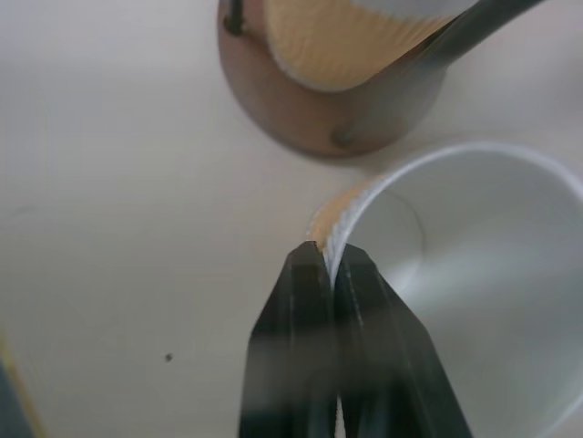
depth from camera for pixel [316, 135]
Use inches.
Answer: 6.7 inches
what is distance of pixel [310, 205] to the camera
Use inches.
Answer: 6.6 inches
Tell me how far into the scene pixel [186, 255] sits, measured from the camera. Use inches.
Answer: 6.2 inches
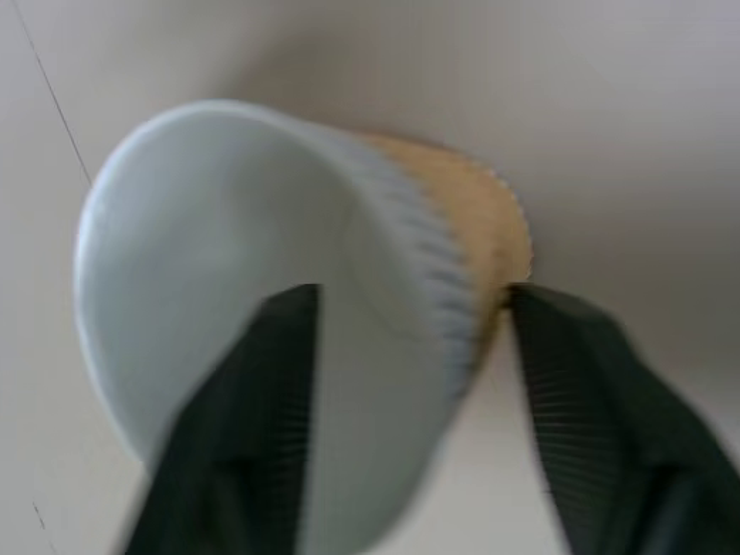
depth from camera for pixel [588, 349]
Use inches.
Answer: 2.9 inches
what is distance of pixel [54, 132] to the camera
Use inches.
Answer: 9.2 inches
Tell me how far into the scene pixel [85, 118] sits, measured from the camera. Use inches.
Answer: 8.8 inches
